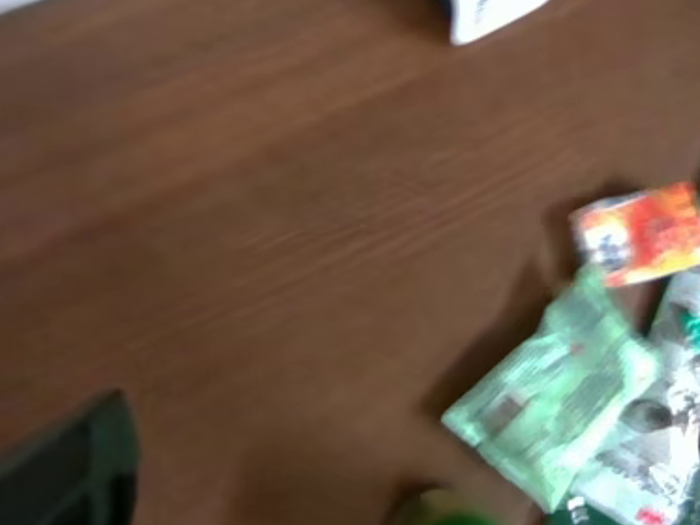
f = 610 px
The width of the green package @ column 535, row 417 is 7.0cm.
